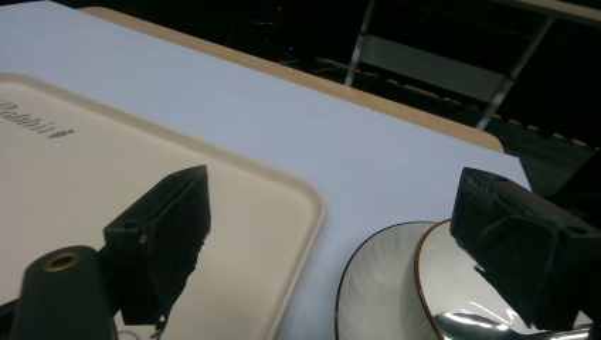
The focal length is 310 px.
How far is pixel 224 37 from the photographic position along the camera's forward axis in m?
1.519

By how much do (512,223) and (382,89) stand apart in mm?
2075

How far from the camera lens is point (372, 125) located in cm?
40.5

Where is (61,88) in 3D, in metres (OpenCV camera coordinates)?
(-0.249, -0.085, 0.320)

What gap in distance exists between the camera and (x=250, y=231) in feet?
0.777

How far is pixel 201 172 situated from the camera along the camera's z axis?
0.089 metres

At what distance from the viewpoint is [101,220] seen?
0.727ft

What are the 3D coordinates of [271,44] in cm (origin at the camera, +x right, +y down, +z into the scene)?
(-18.2, -80.3, 197.2)

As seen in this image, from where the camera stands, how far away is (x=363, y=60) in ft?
5.675

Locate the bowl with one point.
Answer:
[459, 298]

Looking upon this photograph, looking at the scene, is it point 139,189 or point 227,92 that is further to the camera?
point 227,92

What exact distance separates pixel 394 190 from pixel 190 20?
1.391 m

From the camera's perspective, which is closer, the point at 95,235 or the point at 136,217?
the point at 136,217

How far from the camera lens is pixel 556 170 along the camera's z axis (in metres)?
1.639

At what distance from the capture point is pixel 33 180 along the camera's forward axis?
0.779 ft

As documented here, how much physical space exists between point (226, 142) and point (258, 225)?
0.381ft

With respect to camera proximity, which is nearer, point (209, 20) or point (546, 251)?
point (546, 251)

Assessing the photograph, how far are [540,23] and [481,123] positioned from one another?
49.1 centimetres
